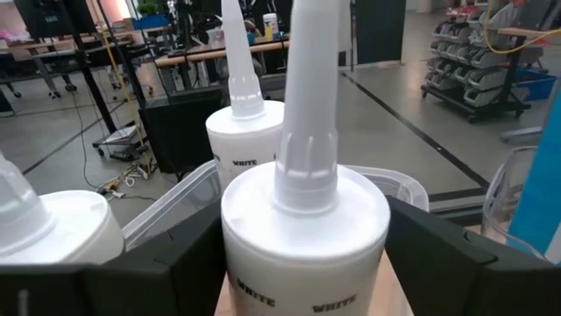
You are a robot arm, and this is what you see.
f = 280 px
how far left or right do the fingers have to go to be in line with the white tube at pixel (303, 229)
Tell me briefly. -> Close to 4 millimetres to the left.
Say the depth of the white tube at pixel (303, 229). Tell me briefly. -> Close to 77 millimetres.
